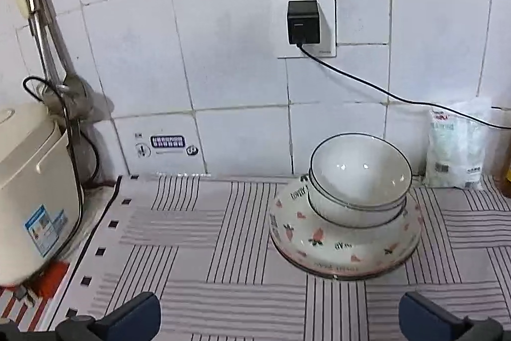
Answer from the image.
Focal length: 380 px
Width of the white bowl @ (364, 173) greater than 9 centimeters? Yes.
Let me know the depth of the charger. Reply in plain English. 40.0 centimeters from the camera.
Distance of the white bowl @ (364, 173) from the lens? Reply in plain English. Around 45.4 centimeters.
